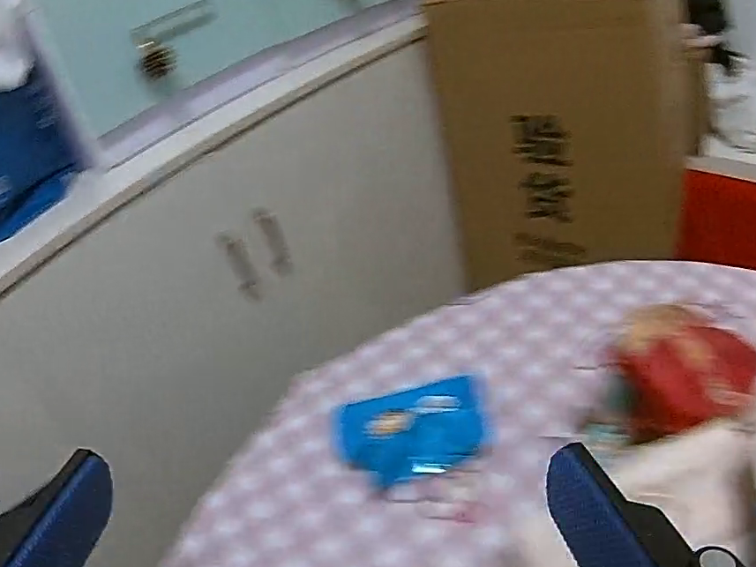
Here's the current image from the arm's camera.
Input: Measuring horizontal pixel position from the image's left edge, is the red packet at pixel (688, 373) nearer to that edge than the blue wrapper?
A) no B) yes
Output: A
Input: Which side of centre would the red packet at pixel (688, 373) appear on in a copy of this photo wrongly mirrored left-to-right once, right or left?
A) right B) left
Output: B
